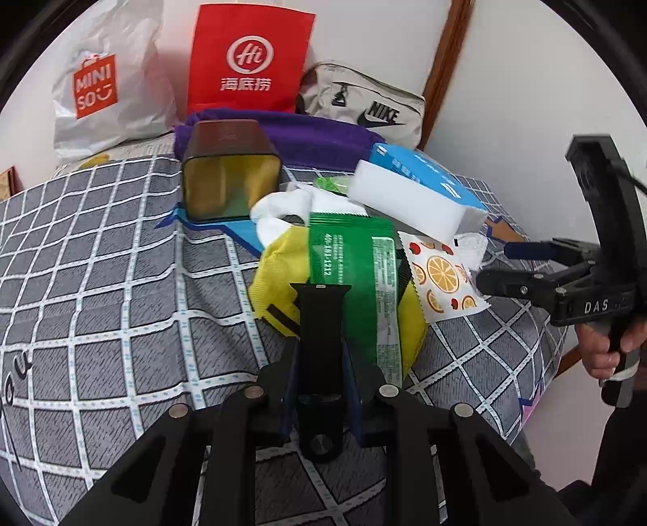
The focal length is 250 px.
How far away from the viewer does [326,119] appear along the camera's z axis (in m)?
0.437

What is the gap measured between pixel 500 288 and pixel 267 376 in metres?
0.150

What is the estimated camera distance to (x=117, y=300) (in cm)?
12.0

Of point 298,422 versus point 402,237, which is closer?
point 298,422

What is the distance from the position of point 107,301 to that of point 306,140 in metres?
0.282

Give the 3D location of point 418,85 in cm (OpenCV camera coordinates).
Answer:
(33.5, -65.9, 59.2)

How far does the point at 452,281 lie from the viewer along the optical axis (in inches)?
5.93

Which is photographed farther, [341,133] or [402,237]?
[341,133]

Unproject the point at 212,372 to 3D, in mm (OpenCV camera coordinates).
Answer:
(-52, 45, 108)

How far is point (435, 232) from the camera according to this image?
0.153 meters

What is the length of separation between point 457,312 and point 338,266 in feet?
0.271

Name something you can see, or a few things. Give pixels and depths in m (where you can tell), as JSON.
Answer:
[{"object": "green packet", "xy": [352, 275], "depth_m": 0.135}, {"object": "checked bedcover", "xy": [100, 263]}, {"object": "fruit-print sachet", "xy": [441, 279], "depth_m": 0.149}, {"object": "yellow cloth", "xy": [274, 275], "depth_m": 0.132}, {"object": "black watch strap", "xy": [321, 324], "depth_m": 0.118}]

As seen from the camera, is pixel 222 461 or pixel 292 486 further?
pixel 292 486

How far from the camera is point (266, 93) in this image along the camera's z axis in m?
0.383

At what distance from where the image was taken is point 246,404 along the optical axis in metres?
0.068

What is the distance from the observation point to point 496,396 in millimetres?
134

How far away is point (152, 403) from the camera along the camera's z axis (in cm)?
9.2

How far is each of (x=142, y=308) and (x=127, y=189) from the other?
0.168 meters
